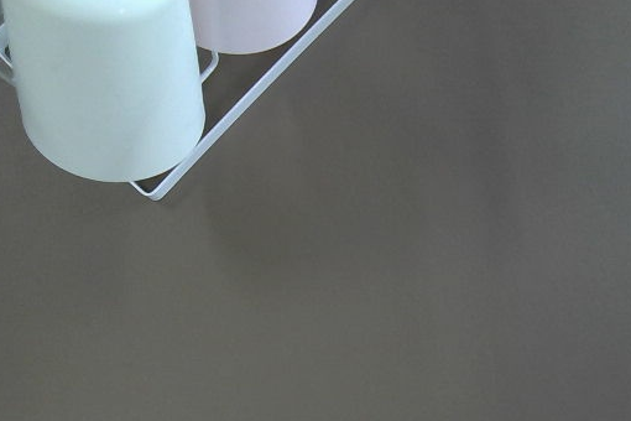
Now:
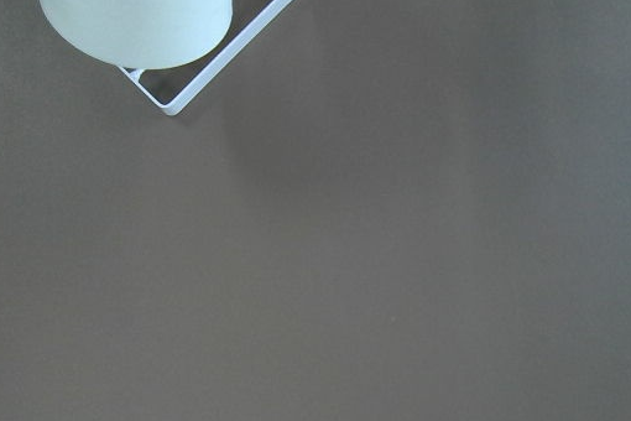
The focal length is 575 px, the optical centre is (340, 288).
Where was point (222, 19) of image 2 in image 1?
[195, 128]
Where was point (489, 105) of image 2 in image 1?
[460, 180]
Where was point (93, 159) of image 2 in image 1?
[83, 243]
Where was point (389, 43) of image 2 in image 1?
[362, 124]
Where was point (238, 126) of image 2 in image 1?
[220, 208]
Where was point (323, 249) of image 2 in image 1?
[304, 323]
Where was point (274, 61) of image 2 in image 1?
[252, 145]
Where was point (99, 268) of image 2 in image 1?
[90, 347]
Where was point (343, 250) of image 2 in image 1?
[323, 323]
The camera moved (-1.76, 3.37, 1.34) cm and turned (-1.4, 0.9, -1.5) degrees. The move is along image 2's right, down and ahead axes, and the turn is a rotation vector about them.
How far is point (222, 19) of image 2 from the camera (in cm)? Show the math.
In image 1: (195, 128)
Lens distortion: small
With the camera's turn undone = (195, 128) rotated by (1.4, -0.9, 1.5) degrees = (189, 108)
Shift in y = 108 − 19 = 89 px
Pixels from centre = 108 − 288 = -180 px
Depth = (focal length × move down − pixels from centre × move ahead) ÷ shift = (575 × 3.37 − (-180) × 1.34) ÷ 89 = (1937.75 − (-241.2)) ÷ 89 = 2178.95 ÷ 89 = 24.5 cm
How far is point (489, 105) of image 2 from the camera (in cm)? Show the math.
In image 1: (460, 180)
Lens distortion: small
With the camera's turn undone = (460, 180) rotated by (1.4, -0.9, 1.5) degrees = (454, 169)
Shift in y = 169 − 105 = 64 px
Pixels from centre = 169 − 288 = -119 px
Depth = (focal length × move down − pixels from centre × move ahead) ÷ shift = (575 × 3.37 − (-119) × 1.34) ÷ 64 = (1937.75 − (-159.46)) ÷ 64 = 2097.21 ÷ 64 = 32.8 cm
